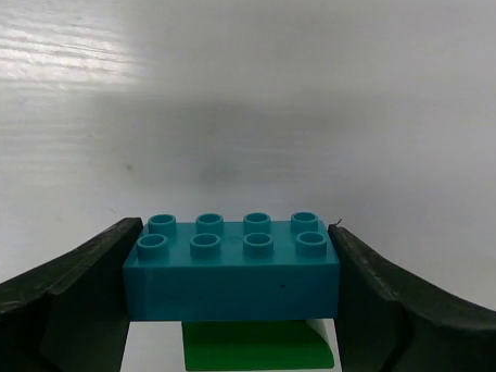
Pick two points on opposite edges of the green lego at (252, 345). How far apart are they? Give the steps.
Physical size ≈ 4.6 cm
Edges: (184, 347), (328, 344)
Size in the image = √((328 - 184)² + (347 - 344)²) = 144 px
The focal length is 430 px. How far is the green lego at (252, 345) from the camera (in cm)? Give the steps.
Depth = focal length · physical size / size in the image = 430 · 4.6 / 144 = 13.7 cm
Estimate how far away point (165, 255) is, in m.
0.127
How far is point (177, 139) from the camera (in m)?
0.205
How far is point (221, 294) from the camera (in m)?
0.125
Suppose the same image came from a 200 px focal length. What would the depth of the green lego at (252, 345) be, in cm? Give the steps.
Depth = focal length · physical size / size in the image = 200 · 4.6 / 144 = 6.4 cm
